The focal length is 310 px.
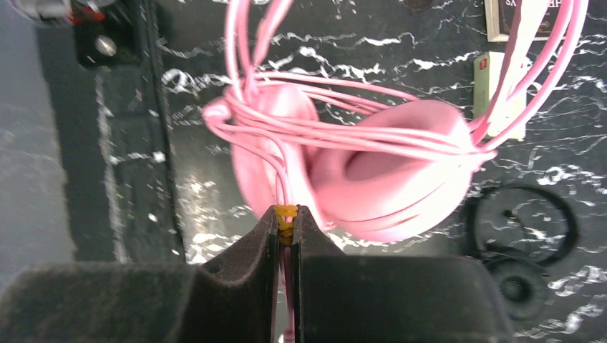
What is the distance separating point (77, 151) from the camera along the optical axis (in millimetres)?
368

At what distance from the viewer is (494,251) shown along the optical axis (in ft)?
1.417

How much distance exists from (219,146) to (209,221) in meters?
0.096

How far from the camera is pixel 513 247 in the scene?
44.2 cm

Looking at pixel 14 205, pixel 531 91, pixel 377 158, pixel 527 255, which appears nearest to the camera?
pixel 377 158

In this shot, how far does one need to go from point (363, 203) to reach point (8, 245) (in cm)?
42.4

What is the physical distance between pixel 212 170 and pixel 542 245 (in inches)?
18.85

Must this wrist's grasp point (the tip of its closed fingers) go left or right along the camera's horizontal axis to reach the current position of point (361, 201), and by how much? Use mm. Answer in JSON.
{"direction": "right", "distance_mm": 40}

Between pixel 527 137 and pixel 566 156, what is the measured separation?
7.1 centimetres

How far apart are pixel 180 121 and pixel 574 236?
0.549 meters

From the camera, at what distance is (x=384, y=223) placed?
0.172m

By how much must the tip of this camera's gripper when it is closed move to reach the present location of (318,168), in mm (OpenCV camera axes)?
(17, -22, 53)

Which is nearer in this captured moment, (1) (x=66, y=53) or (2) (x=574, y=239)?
(1) (x=66, y=53)

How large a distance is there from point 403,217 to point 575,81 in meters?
0.484

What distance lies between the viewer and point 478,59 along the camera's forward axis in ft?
1.395

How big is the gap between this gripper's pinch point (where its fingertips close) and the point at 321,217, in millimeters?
49

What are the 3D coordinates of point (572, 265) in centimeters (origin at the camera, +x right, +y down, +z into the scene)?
(39.9, 13.5, 45.5)

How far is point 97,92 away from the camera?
0.372 m

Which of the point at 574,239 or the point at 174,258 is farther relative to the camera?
the point at 574,239

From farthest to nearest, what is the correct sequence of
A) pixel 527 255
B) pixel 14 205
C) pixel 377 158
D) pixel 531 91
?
1. pixel 531 91
2. pixel 527 255
3. pixel 14 205
4. pixel 377 158

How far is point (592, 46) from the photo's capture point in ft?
1.517

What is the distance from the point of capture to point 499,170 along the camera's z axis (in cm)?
44.0

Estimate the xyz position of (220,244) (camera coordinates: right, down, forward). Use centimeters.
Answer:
(-10.5, 8.7, 38.9)

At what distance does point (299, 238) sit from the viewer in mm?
97

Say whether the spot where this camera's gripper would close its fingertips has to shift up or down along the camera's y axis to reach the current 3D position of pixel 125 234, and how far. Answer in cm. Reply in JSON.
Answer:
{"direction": "down", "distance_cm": 5.5}

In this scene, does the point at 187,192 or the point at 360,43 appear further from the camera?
the point at 360,43

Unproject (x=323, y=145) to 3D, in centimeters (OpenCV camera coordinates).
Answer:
(1.1, -1.7, 18.0)
